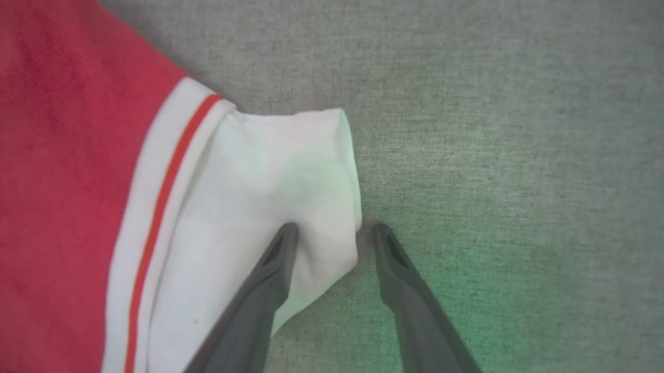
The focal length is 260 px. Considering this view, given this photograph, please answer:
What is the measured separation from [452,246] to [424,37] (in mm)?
79

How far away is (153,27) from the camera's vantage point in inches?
4.23

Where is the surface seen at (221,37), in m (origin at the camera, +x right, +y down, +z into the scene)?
(-0.045, -0.061, 0.104)

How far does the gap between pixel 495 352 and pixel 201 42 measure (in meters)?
0.169

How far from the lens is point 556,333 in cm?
9.2

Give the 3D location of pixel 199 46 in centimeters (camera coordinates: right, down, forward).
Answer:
(-5.5, -5.8, 10.6)

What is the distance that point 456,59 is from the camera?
9.3 centimetres

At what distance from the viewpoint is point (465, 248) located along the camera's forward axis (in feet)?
0.314

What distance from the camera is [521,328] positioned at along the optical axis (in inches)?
3.68

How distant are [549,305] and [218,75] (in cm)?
15.6

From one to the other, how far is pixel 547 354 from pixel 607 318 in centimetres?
2.5

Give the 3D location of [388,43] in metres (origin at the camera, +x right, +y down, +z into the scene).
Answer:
(0.021, -0.054, 0.096)

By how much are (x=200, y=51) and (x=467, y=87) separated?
0.107 meters

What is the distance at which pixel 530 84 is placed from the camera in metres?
0.090

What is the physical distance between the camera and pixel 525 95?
91mm

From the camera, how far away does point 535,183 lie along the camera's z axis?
0.092 meters

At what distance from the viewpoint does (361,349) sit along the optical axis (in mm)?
102
